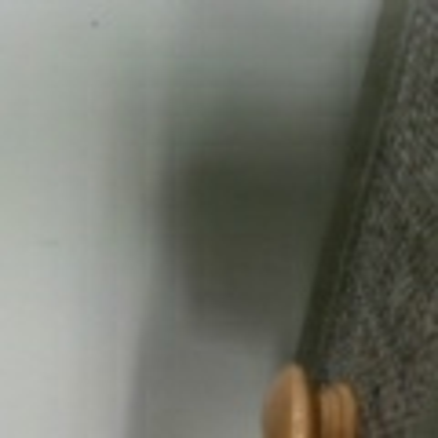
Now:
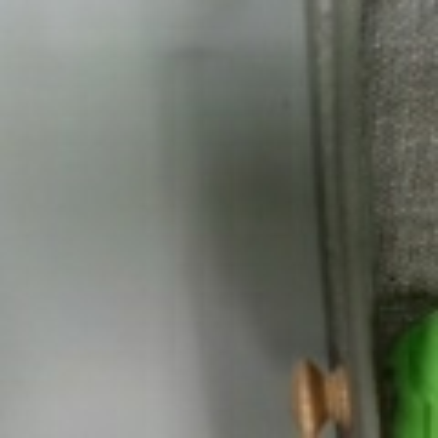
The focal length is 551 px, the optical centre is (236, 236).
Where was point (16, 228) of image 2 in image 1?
out of view
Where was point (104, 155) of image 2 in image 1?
out of view
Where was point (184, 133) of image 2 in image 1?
out of view
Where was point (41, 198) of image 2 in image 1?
out of view
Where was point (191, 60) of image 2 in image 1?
out of view
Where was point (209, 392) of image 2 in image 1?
out of view
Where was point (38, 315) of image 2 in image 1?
out of view
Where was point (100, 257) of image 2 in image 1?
out of view
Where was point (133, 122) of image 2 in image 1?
out of view
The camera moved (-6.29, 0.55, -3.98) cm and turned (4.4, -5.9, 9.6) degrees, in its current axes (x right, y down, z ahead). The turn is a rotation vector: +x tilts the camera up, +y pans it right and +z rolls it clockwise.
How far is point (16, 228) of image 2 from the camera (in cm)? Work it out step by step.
In image 1: out of view, so can't triangulate
Estimated depth ≈ 27.2 cm
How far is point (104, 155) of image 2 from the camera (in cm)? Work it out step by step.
In image 1: out of view, so can't triangulate
Estimated depth ≈ 25.8 cm
